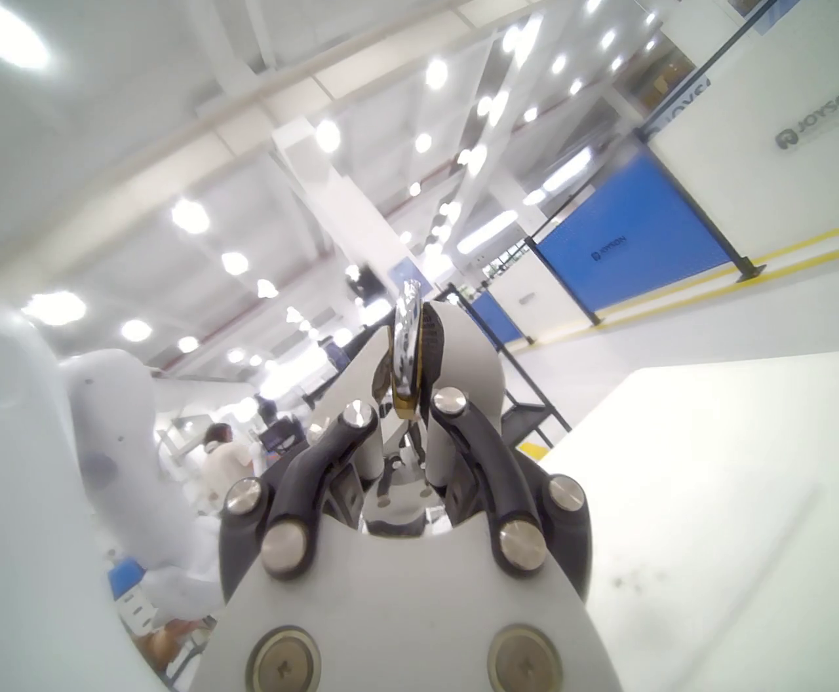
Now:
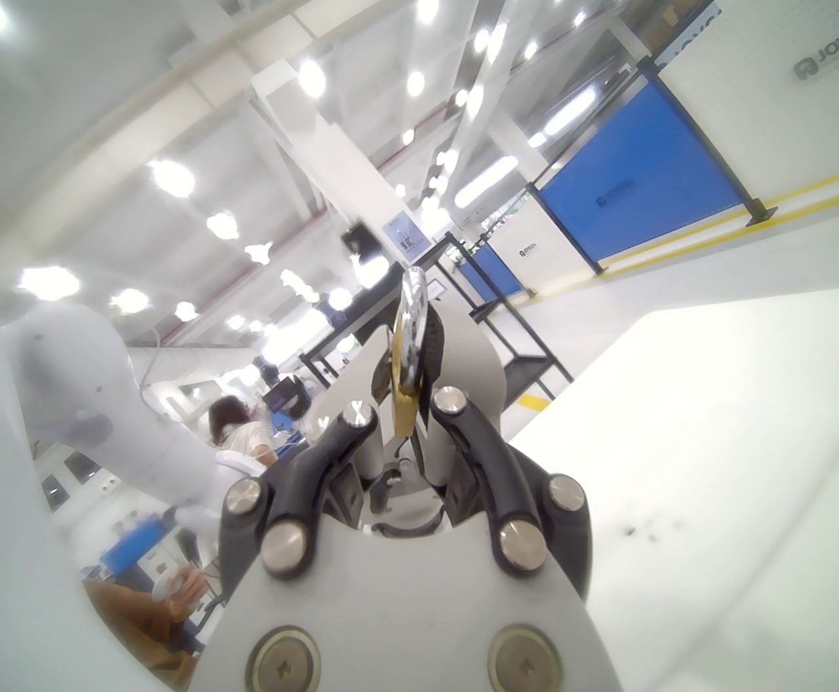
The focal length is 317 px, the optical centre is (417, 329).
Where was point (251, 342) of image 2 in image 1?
[249, 377]
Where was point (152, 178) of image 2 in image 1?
[169, 215]
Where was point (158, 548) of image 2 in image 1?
[136, 590]
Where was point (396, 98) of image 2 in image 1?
[405, 155]
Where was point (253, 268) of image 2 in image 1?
[258, 304]
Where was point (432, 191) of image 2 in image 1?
[436, 239]
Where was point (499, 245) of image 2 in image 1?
[499, 292]
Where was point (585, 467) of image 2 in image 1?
hidden
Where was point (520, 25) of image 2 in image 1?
[521, 92]
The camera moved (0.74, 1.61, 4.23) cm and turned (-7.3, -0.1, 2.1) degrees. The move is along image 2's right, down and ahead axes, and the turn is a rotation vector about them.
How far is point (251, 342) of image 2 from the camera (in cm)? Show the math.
Same point in image 1: (249, 377)
Lens distortion: small
Without the rotation = (249, 377) rotated by (7.3, 0.1, -2.1) degrees = (253, 342)
Parallax in x = 253 − 251 = 2 px, too small to triangulate
Depth by eye ≈ 590.8 cm
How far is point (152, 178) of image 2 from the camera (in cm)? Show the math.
Same point in image 1: (169, 215)
Lens distortion: too large to triangulate
Depth by eye ≈ 341.9 cm
